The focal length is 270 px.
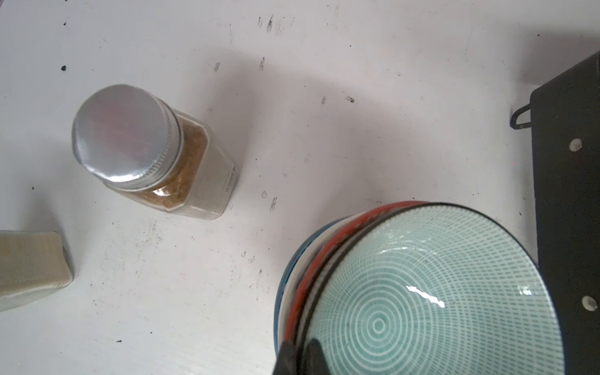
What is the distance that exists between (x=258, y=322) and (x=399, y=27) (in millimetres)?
271

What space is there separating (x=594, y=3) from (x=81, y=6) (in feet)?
1.573

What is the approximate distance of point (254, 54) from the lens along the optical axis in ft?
0.815

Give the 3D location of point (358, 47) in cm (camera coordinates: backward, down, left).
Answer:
(-25.3, -11.8, -5.3)

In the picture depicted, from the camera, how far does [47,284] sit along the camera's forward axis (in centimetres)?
19.1

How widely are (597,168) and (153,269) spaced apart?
0.314 metres

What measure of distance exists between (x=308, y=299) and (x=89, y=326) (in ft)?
0.702

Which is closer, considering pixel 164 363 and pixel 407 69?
pixel 164 363

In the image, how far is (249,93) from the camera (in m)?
0.243

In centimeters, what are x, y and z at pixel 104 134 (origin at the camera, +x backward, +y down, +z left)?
(-11.6, -2.1, 8.2)

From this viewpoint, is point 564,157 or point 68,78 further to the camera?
point 68,78

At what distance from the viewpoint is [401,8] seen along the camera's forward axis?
26.0 cm

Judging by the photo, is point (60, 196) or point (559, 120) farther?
point (60, 196)

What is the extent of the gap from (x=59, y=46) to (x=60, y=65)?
0.017 meters

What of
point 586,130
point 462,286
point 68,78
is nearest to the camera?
point 462,286

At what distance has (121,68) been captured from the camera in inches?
9.55

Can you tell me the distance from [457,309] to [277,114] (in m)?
0.184

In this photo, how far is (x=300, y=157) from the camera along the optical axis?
23.5cm

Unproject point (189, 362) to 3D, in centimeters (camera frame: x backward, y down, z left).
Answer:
(-20.8, 12.6, 8.6)

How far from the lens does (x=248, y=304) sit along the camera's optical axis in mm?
216

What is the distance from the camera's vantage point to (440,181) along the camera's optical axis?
236 millimetres

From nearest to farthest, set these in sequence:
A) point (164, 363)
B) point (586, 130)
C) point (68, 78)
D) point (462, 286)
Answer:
1. point (462, 286)
2. point (586, 130)
3. point (164, 363)
4. point (68, 78)

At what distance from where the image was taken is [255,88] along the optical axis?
0.244 m
